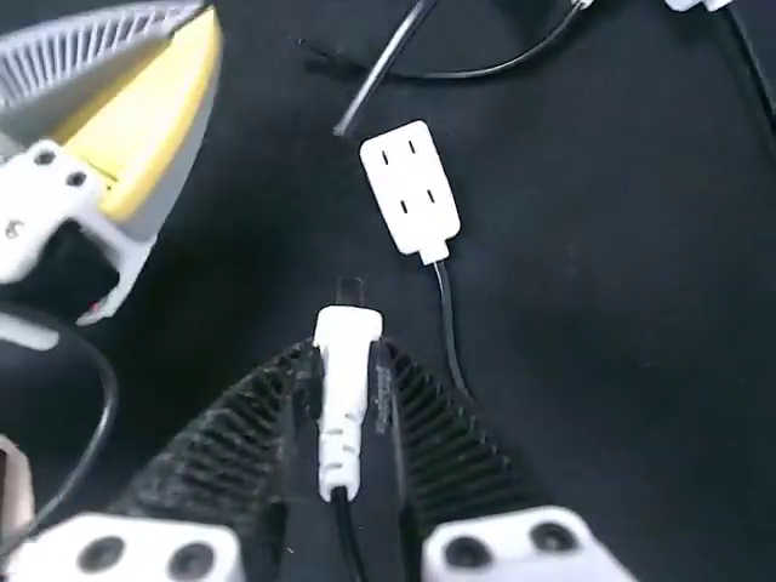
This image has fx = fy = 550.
**Question:** Give the true size of the outlet block at pixel (412, 188) along its longest axis. (in inches) Just the number.
**Answer:** 2.2

**Question:** How wide does the outlet block at pixel (412, 188) measure? (in inches) Just the number.
**Answer:** 1.2

**Question:** Length of the straight line joining the white two-prong plug at pixel (343, 394) and the outlet block at pixel (412, 188)? (in inches) Just the number.
**Answer:** 4.6

**Question:** Looking at this photo, what's the depth of the white two-prong plug at pixel (343, 394)? (in inches) Just the number.
**Answer:** 5.0

**Question:** Which has the lower depth value, the outlet block at pixel (412, 188) or the prongs at pixel (352, 289)?
**Answer:** prongs

